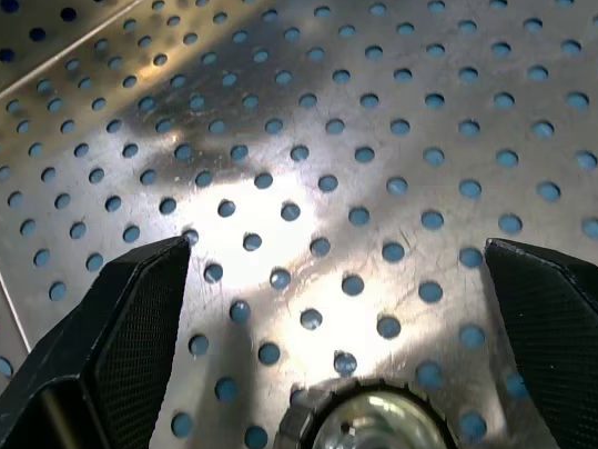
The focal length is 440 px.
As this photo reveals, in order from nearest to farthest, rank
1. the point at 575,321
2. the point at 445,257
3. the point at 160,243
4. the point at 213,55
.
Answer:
the point at 575,321, the point at 160,243, the point at 445,257, the point at 213,55

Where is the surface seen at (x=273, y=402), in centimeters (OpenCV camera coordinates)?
(-0.7, 4.6, 11.4)

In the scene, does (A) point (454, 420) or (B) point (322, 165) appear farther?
(B) point (322, 165)

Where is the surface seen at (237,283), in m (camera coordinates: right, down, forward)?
(-0.019, 0.018, 0.130)

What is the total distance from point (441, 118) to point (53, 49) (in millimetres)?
160

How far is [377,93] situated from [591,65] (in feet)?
0.228

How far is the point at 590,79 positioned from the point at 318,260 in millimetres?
105

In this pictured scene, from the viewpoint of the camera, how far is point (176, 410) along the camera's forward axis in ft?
0.383

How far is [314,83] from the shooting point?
0.157 m

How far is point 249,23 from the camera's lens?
17.4cm

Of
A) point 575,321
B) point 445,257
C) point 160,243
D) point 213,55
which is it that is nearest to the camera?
point 575,321

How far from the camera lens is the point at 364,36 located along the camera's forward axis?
16.1 cm

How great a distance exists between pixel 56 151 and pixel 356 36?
4.86 inches

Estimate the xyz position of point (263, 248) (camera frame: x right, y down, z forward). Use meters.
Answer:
(-0.011, 0.007, 0.134)

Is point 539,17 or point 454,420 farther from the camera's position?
point 539,17

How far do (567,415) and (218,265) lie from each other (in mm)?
94

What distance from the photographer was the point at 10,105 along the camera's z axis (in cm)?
17.6

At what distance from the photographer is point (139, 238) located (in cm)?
14.3

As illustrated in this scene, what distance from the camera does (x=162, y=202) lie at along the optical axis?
14.7 cm

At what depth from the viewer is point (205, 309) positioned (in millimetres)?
128

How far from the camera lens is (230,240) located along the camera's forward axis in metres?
0.137

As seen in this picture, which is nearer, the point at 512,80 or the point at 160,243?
the point at 160,243
